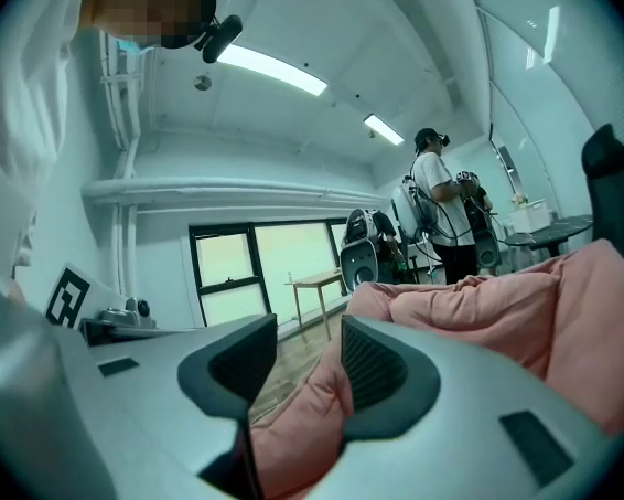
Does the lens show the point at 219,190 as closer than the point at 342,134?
Yes

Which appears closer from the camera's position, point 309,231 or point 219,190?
point 219,190

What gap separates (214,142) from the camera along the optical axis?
74.63 inches

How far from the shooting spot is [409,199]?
40.50 inches

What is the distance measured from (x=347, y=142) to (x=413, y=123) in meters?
1.62

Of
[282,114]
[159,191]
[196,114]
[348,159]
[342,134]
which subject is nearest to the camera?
[159,191]

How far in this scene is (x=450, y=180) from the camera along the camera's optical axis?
80.3 centimetres

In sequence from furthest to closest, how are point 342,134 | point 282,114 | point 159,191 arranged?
point 342,134 → point 282,114 → point 159,191

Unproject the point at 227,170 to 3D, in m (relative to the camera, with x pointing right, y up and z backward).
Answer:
(-1.175, 1.087, -1.989)

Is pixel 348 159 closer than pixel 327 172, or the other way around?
pixel 327 172

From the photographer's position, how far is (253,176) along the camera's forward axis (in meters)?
2.22

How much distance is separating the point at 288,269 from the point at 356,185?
8.493ft

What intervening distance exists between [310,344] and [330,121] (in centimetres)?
344.3

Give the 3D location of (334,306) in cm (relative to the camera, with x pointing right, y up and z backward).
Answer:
(39.3, -98.3, -282.4)

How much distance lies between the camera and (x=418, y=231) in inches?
40.58

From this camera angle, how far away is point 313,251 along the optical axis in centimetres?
314.1

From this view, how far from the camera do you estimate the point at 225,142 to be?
200.3 centimetres

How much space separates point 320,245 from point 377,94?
2.96 m

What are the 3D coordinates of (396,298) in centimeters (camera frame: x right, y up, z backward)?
(22.4, -13.2, -41.0)

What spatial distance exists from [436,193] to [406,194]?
21.8 centimetres

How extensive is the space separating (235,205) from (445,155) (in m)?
4.30

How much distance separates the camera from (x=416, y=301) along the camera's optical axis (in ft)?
1.11

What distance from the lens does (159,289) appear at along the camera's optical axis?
4.694 feet
